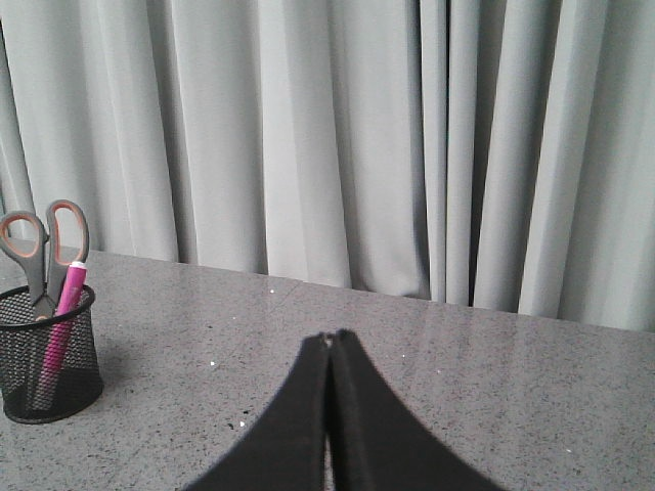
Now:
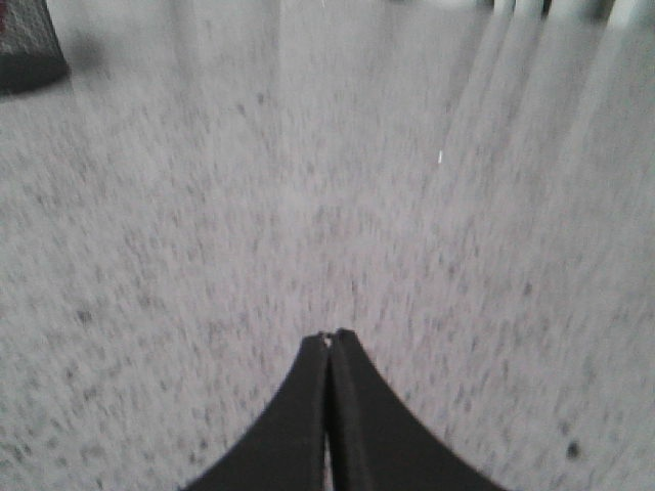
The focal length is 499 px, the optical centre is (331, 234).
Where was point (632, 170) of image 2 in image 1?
[523, 476]
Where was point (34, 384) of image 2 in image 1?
out of view
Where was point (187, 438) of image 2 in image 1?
out of view
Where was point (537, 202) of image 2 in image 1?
out of view
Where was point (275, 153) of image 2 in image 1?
hidden
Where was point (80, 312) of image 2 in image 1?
out of view
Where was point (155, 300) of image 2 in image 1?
out of view
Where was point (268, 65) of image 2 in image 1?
[254, 369]
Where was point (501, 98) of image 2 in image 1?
[431, 398]
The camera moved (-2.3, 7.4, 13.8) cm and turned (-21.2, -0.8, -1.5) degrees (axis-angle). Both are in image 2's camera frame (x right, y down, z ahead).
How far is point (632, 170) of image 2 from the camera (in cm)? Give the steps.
In image 1: (523, 476)
Lens distortion: small
Without the rotation = (523, 476) rotated by (21.2, 0.8, 1.5) degrees = (508, 280)
Disparity in x = 508 - 632 = -124 px
Pixels from centre = 508 - 331 = 177 px
Depth = (focal length * move right - pixels from centre * move ahead) / disparity = (499 * (-2.3) - 177 * 13.8) / (-124) = (-1147.7 - 2442.6) / (-124) = -3590.3 / (-124) = 29.0 cm
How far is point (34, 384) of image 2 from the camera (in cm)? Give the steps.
In image 1: out of view, so can't triangulate
Estimated depth ≈ 16.5 cm
